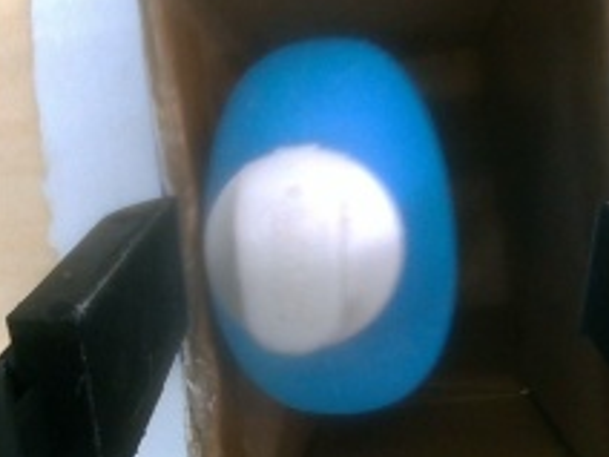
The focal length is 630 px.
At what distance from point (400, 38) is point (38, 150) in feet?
0.665

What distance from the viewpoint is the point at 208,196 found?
0.459ft

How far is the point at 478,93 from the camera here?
0.275 m

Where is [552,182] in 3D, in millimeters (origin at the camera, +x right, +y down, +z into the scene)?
(72, -13, 179)

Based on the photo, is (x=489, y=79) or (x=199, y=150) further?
(x=489, y=79)

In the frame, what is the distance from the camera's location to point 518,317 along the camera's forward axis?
0.845 ft

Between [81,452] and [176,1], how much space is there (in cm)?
10.6

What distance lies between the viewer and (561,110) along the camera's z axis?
161 millimetres

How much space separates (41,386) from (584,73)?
0.421ft

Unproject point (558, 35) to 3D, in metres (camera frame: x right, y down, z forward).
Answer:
(0.065, -0.049, 0.155)

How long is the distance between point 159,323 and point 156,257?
0.033 feet

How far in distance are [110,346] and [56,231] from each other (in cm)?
26.7

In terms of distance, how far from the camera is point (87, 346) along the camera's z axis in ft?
0.238

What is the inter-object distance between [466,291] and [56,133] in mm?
218

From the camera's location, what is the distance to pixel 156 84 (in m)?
0.138

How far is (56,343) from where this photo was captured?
71 millimetres

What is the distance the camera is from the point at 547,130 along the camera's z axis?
0.178 meters

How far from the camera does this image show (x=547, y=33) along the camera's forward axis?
166mm

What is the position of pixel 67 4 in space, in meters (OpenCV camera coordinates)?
(-0.121, -0.115, 0.320)
